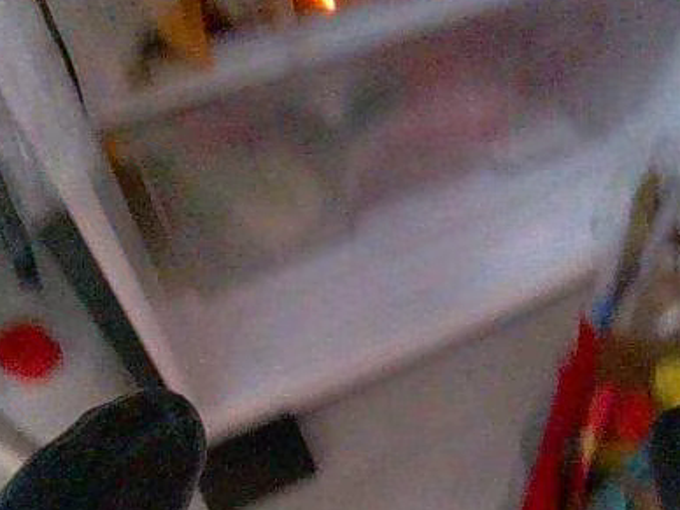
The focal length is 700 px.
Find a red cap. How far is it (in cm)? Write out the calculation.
Location: (27, 353)
Edges: (1, 327), (48, 374)
Apparent span = √((48 − 1)² + (374 − 327)²) = 66 px
Actual span ≈ 4.6 cm
Distance = focal length × actual span ÷ apparent span = 700 × 4.6 ÷ 66 = 48.8 cm
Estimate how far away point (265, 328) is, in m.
0.667
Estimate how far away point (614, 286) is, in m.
0.552
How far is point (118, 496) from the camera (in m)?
0.076
